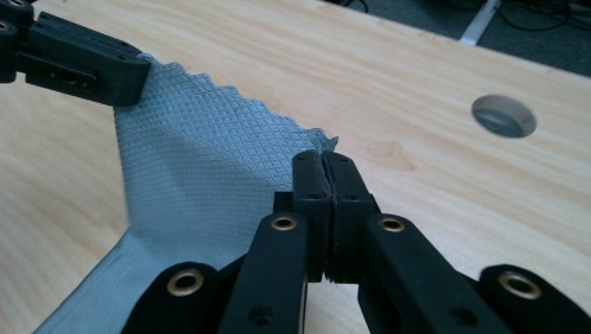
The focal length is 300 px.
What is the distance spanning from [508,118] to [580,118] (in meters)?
0.055

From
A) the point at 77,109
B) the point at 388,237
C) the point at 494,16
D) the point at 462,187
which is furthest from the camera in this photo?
the point at 494,16

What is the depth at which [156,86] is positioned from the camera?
0.441 feet

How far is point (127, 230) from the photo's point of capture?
206mm

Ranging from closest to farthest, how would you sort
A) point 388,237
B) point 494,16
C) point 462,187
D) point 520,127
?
1. point 388,237
2. point 462,187
3. point 520,127
4. point 494,16

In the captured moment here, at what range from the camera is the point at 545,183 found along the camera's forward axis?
21.4cm

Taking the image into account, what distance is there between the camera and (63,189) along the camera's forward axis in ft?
0.750

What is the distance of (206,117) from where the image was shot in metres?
0.132

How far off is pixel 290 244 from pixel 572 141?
278mm

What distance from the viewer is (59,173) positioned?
0.779 feet

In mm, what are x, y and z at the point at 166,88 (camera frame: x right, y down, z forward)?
(-57, -35, 134)

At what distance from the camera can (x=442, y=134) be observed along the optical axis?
0.242 meters

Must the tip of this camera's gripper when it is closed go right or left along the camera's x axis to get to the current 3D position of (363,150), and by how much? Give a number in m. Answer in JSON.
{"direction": "right", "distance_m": 0.044}

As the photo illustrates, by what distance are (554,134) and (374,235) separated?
258mm

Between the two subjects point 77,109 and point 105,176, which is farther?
point 77,109

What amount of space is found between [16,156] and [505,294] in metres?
0.334

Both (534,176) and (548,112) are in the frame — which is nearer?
(534,176)

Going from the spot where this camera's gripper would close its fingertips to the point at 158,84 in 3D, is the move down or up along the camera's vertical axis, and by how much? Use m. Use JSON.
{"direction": "up", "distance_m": 0.043}

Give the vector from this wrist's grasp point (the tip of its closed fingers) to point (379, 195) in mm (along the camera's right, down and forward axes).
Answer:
(51, 14, 101)

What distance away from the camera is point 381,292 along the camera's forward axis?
6.6cm

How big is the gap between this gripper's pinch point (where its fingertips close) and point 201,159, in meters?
0.059

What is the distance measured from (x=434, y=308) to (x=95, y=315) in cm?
20.3

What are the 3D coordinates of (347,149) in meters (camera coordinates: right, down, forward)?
(0.041, -0.013, 0.238)

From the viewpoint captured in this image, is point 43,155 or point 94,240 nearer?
point 94,240

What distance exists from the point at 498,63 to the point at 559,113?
0.233 ft

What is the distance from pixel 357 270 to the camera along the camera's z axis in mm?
76

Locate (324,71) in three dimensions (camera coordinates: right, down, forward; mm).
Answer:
(28, -91, 290)
